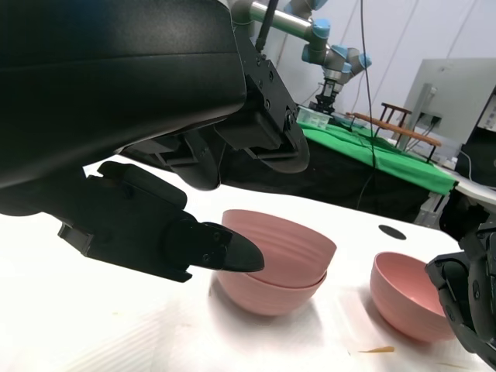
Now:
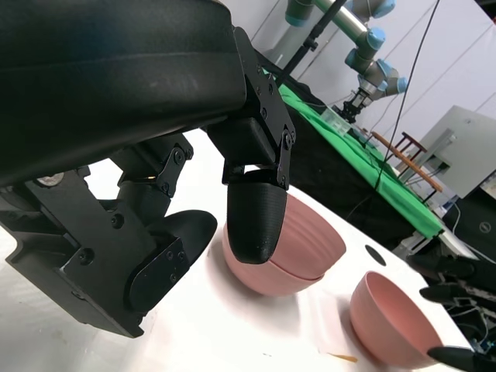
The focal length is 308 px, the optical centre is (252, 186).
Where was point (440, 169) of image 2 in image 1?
[433, 123]
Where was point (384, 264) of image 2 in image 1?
[404, 238]
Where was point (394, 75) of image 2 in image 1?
[355, 53]
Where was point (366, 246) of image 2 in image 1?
[379, 226]
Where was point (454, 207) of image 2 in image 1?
[461, 154]
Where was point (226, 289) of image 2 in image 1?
[235, 323]
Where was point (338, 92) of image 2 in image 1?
[307, 89]
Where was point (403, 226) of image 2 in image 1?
[416, 192]
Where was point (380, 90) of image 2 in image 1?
[346, 72]
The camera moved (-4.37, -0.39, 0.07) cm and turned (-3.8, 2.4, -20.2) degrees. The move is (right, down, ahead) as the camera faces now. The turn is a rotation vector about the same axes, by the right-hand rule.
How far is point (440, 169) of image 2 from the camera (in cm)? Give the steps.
Same point in image 1: (433, 123)
Lens distortion: small
Corrected for the turn = (433, 123) rotated by (3.8, -2.4, 20.2) degrees = (432, 167)
Parallax in x = 432 − 440 = -8 px, too small to triangulate
Depth by eye ≈ 155.6 cm
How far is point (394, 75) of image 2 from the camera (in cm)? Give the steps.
Same point in image 1: (355, 53)
Lens distortion: small
Corrected for the turn = (355, 53) rotated by (3.8, -2.4, 20.2) degrees = (387, 73)
Parallax in x = 387 − 394 = -7 px, too small to triangulate
Depth by eye ≈ 149.7 cm
